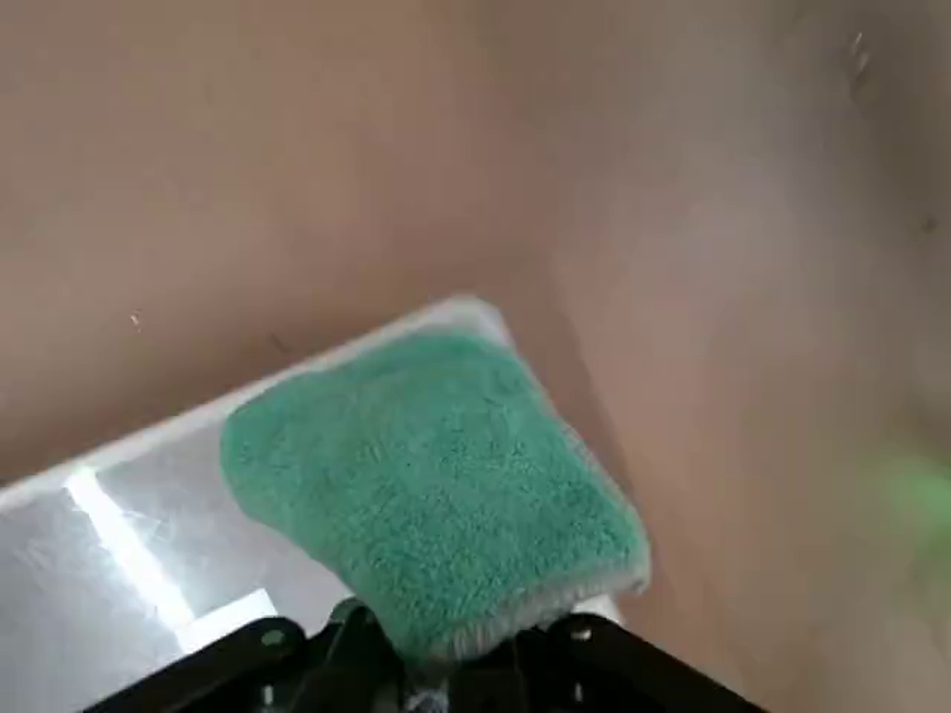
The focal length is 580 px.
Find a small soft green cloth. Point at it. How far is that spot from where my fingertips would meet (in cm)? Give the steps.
Where the fingertips would meet: at (445, 560), depth: about 15.6 cm
Small soft green cloth: at (418, 464), depth: about 11.6 cm
Ahead = object depth - fingertip depth = 11.6 - 15.6 = -4.0 cm
Right of the fingertips: about -0.3 cm
Down from the fingertips: about -3.3 cm
Distance = sqrt(ahead^2 + right^2 + down^2) = sqrt((-4.0)^2 + (-0.3)^2 + (-3.3)^2) = 5.2 cm
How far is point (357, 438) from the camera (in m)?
0.12
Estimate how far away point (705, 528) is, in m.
0.35
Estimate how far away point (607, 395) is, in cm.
32.1
